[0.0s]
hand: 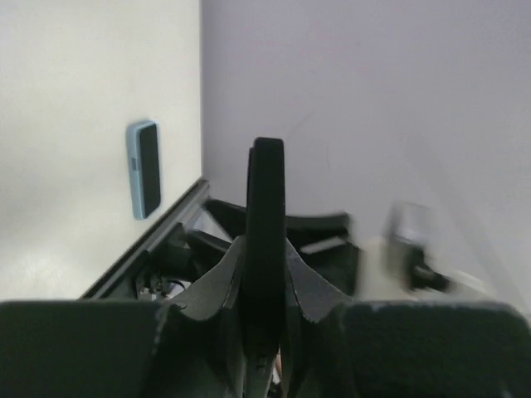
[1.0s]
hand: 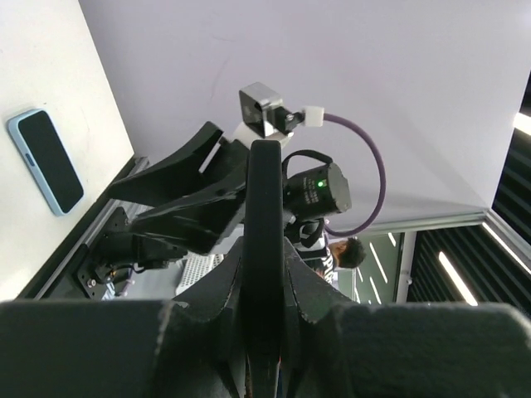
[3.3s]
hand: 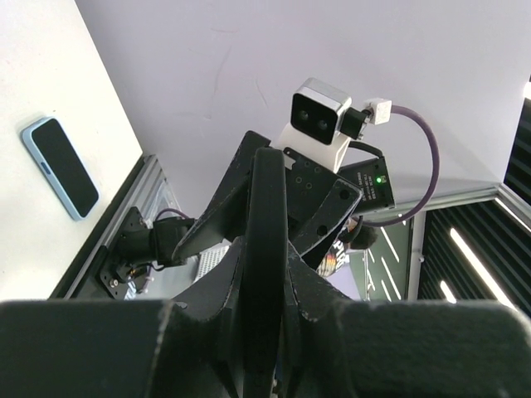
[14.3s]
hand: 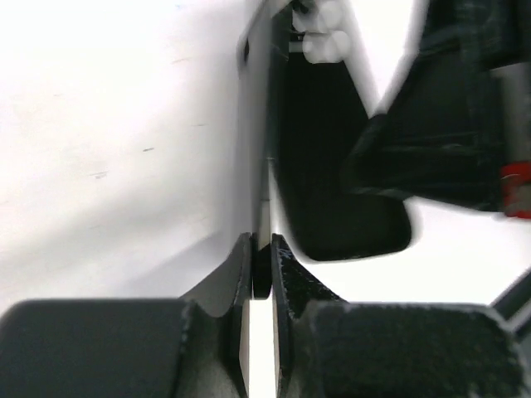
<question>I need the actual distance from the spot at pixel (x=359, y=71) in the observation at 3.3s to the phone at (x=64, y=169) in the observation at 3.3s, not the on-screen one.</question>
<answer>roughly 0.613 m</answer>
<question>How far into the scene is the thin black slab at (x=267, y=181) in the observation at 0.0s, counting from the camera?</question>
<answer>roughly 0.111 m</answer>
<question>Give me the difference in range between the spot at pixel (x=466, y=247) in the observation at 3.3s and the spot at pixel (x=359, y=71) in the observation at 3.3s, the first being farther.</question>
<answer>roughly 2.682 m</answer>
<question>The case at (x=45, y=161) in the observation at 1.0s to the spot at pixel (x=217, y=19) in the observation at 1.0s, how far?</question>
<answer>roughly 0.436 m</answer>
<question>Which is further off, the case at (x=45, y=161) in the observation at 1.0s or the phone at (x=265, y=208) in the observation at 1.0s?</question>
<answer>the case</answer>
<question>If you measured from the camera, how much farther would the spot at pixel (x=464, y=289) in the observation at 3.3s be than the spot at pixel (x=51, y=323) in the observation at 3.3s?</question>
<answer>roughly 3.560 m</answer>
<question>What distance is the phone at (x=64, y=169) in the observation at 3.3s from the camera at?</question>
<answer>roughly 0.476 m</answer>
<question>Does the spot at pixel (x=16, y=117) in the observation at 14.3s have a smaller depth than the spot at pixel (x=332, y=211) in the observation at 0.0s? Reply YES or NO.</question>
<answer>YES</answer>
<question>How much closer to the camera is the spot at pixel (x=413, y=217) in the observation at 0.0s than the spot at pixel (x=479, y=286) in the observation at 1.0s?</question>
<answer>2.792 m</answer>
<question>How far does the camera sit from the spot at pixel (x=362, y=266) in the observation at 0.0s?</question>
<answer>roughly 0.245 m</answer>
